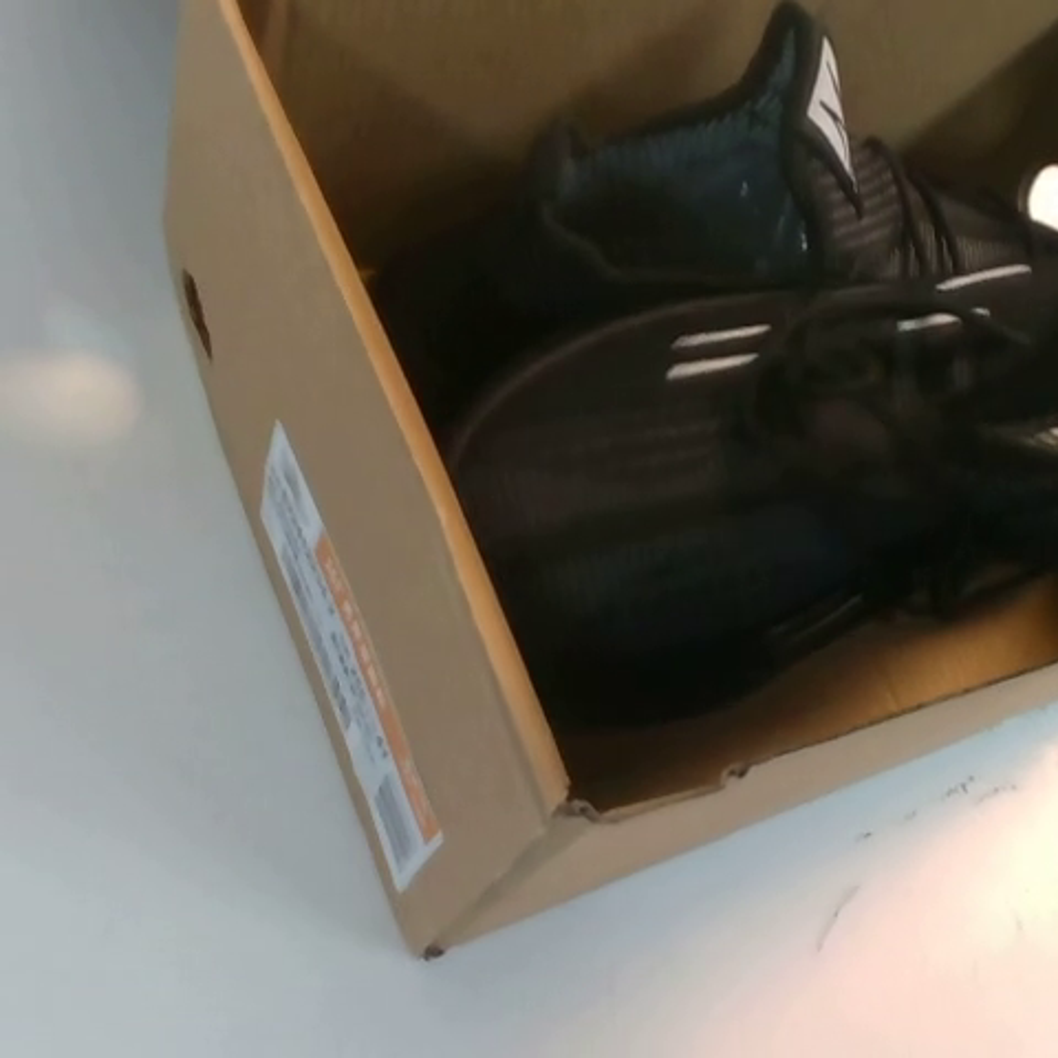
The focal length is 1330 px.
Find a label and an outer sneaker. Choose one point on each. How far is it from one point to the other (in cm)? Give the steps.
Label: at (408, 832), depth: about 30.3 cm
Outer sneaker: at (708, 483), depth: about 32.0 cm
Difference in the image plane: about 10.5 cm
Depth difference = 32.0 - 30.3 = 1.7 cm
Straight-line distance = sqrt(difference in the image plane^2 + depth difference^2) = sqrt(10.5^2 + 1.7^2) = 10.6 cm
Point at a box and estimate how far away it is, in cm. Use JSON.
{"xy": [336, 122], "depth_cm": 36.0}
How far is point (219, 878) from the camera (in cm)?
33.4
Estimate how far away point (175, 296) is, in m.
0.403
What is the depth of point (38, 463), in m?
0.366
